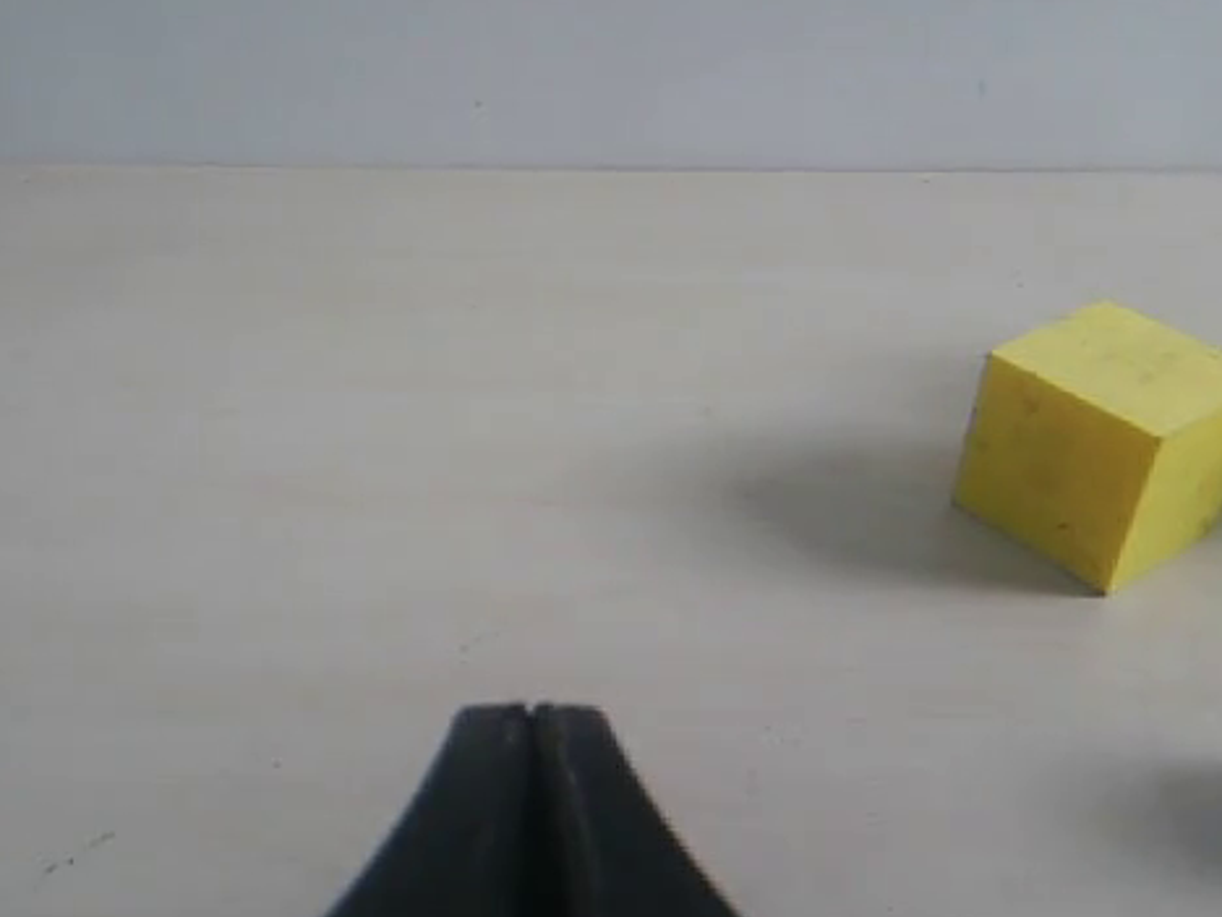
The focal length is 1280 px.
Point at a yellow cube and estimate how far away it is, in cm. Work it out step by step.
Location: (1111, 437)
Endpoints: (1050, 555), (1155, 321)
Apparent size = √((1155 - 1050)² + (555 - 321)²) = 256 px
Physical size ≈ 8.2 cm
Depth = focal length × physical size / apparent size = 1280 × 8.2 / 256 = 41.0 cm
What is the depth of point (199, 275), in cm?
56.7
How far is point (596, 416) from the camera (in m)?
0.479
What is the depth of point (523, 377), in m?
0.501
